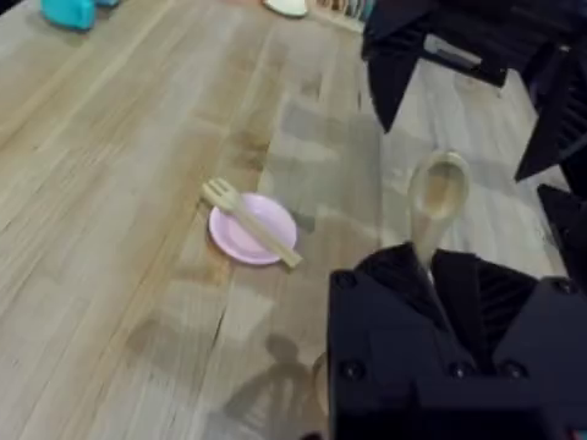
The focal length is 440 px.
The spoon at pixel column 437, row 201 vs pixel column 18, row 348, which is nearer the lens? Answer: That's the spoon at pixel column 437, row 201.
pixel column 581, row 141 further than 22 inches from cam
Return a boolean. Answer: False
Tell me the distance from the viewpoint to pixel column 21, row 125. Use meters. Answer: About 0.41 meters.
